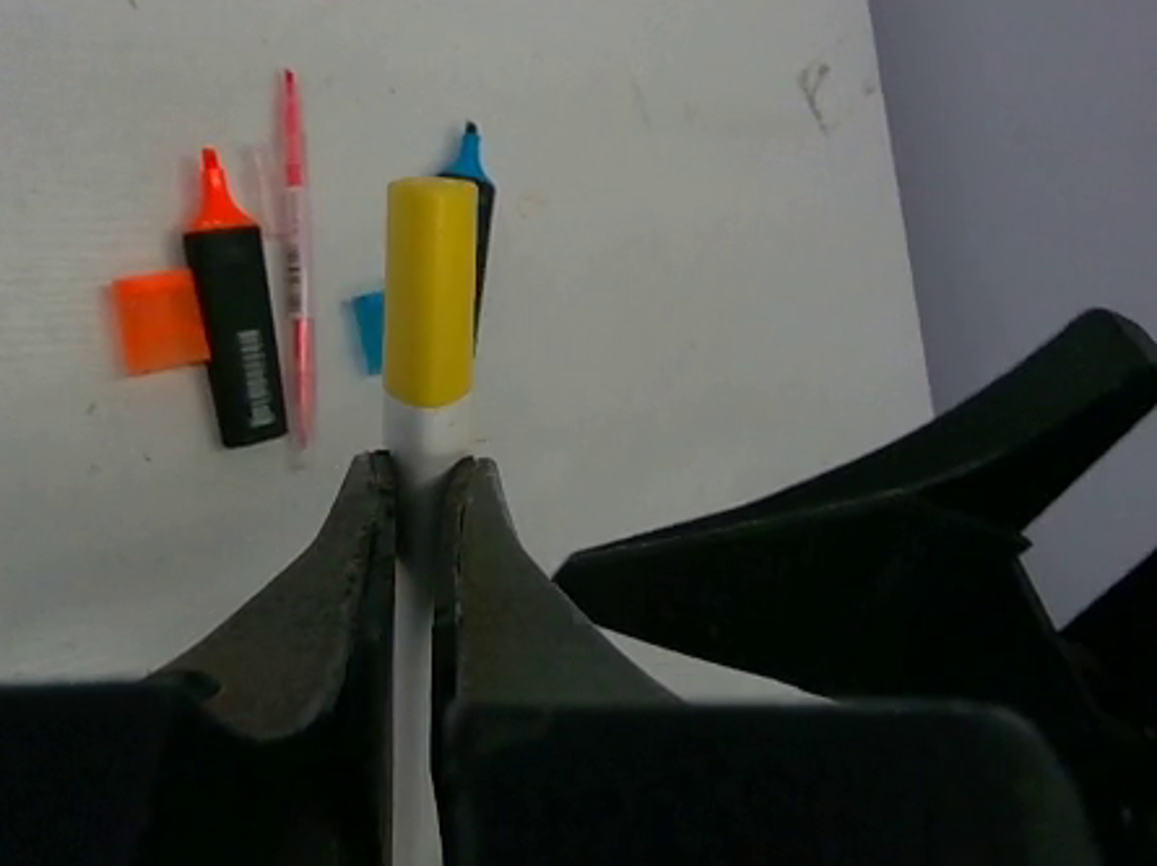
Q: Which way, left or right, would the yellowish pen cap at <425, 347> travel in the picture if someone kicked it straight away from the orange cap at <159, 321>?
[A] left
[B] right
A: [B] right
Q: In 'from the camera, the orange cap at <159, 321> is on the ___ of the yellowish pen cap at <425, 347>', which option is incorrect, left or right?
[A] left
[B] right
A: [B] right
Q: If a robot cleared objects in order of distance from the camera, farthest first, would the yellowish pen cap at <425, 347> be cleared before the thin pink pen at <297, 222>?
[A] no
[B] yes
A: [A] no
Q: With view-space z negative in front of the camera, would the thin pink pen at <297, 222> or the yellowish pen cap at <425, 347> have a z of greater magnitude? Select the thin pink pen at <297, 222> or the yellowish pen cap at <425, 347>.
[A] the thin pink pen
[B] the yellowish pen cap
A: [A] the thin pink pen
